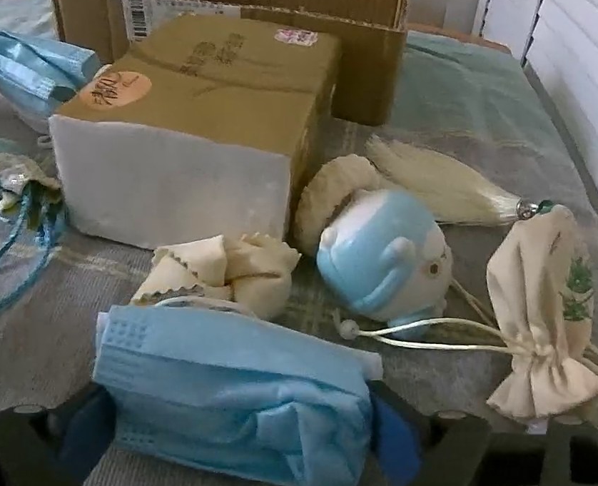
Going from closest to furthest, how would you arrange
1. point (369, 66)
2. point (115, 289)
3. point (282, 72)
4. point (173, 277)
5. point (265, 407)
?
point (265, 407) → point (173, 277) → point (115, 289) → point (282, 72) → point (369, 66)

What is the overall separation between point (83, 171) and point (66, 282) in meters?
0.044

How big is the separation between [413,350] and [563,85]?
1.027 feet

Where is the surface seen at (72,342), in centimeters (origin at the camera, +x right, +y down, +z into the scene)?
(-8.0, 3.5, 17.4)

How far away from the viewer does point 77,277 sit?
0.648 ft

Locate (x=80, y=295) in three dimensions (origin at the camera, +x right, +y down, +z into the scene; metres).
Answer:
(-0.083, 0.020, 0.191)

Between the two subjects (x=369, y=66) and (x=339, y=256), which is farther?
(x=369, y=66)

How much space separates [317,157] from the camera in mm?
254

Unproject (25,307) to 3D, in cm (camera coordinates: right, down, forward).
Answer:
(-10.4, 2.4, 18.3)

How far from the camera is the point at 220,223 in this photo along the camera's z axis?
0.195m

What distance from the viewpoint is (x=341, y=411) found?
0.384 feet

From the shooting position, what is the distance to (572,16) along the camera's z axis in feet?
1.217

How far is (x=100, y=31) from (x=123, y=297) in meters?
0.195

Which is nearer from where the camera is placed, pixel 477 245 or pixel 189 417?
pixel 189 417

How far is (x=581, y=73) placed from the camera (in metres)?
0.350

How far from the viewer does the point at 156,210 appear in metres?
0.197

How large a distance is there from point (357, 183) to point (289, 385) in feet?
0.318

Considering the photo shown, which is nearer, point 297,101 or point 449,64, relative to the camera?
point 297,101

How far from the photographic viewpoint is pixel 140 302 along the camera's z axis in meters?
0.165

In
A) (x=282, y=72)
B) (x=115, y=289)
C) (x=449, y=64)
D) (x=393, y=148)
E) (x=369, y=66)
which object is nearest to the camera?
(x=115, y=289)

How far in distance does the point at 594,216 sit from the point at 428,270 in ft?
0.508

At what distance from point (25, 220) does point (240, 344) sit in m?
0.146

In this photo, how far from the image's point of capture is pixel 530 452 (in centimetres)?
8.0
